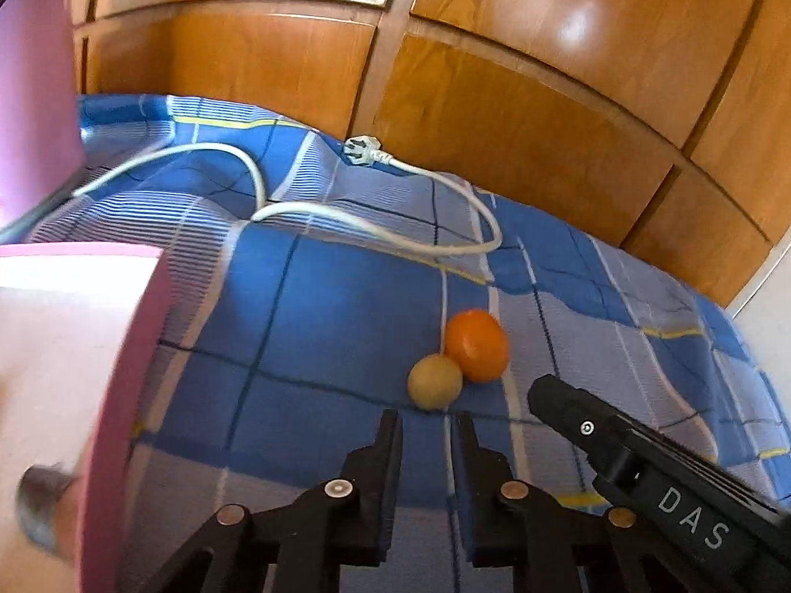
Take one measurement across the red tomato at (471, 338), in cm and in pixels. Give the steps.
Physical size ~ 4.0 cm
Endpoints: (452, 317), (502, 372)
Size in the image = sqrt((502 - 452)**2 + (372 - 317)**2) = 74 px
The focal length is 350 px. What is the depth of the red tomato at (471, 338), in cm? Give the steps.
Depth = focal length * physical size / size in the image = 350 * 4.0 / 74 = 18.9 cm
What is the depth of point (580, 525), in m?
0.066
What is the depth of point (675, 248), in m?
0.441
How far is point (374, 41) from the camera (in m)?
0.253
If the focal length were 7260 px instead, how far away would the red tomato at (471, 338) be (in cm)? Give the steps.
Depth = focal length * physical size / size in the image = 7260 * 4.0 / 74 = 392.4 cm
